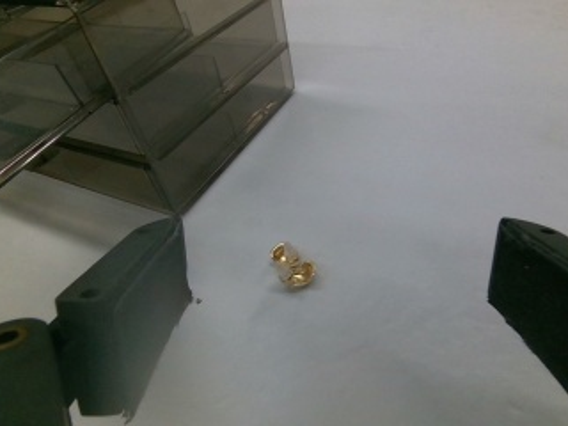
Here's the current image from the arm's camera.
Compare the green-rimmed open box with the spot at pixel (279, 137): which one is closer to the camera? no green-rimmed open box visible
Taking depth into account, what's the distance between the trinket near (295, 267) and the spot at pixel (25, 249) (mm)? around 145 mm
